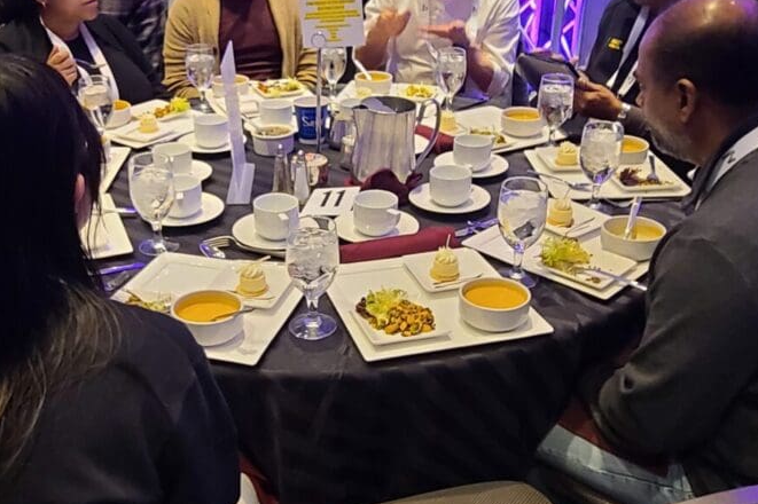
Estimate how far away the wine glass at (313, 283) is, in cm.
154.0
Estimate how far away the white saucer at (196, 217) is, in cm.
202.5
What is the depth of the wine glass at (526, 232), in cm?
170.4
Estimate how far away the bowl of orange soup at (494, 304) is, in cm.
157.7
